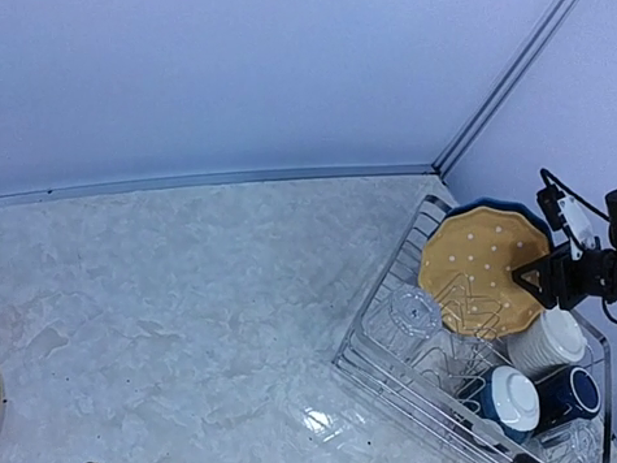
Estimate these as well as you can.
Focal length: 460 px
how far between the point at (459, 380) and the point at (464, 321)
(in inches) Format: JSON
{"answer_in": 3.4}

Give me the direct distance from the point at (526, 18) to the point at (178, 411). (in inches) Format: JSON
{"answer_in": 33.2}

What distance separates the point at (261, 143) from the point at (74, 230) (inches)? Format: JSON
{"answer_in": 12.2}

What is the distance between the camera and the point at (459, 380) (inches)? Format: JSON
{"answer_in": 23.2}

